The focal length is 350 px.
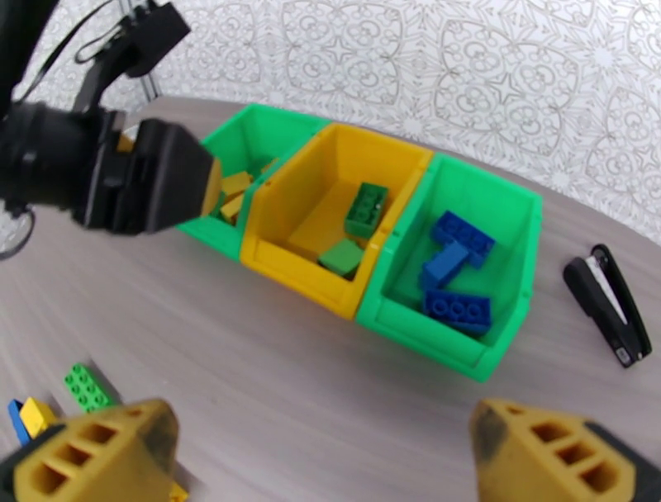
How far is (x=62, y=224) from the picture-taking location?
413 millimetres

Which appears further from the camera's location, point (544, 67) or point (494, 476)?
point (544, 67)

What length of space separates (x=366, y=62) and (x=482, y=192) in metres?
0.267

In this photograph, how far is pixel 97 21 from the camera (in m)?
0.448

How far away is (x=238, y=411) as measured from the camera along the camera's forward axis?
261mm

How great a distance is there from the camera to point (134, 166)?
5.99 inches

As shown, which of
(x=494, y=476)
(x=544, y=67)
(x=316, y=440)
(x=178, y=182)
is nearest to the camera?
(x=494, y=476)

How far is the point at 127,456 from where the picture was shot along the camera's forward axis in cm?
6.0

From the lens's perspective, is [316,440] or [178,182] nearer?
[178,182]

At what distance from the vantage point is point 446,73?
39.9cm

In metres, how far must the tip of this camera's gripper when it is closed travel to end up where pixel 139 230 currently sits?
0.140

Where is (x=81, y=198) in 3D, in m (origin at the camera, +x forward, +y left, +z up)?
(0.142, 0.129, 0.029)

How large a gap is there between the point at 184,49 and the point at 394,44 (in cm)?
42.6

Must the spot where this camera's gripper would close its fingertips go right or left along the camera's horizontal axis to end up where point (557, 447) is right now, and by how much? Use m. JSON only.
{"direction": "right", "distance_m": 0.052}

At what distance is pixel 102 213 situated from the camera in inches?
5.57

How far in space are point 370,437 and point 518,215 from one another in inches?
9.84

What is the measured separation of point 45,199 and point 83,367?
215 millimetres

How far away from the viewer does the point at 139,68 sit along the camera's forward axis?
163 millimetres

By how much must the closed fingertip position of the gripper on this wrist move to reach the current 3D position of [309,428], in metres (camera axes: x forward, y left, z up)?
(0.162, 0.017, -0.091)

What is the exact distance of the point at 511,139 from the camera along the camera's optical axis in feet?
1.374

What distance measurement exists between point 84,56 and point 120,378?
63.9 centimetres

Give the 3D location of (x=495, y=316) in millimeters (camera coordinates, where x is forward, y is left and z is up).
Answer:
(270, -144, -54)

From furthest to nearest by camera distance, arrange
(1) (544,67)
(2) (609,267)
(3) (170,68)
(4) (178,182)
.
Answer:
(3) (170,68) → (1) (544,67) → (2) (609,267) → (4) (178,182)

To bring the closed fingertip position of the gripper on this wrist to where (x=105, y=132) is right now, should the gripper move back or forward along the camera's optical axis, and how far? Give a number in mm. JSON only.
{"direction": "forward", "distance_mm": 44}

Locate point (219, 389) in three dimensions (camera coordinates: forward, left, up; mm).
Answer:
(273, 95, -117)

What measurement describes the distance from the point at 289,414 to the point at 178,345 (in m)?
0.125

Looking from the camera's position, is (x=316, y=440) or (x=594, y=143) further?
(x=594, y=143)
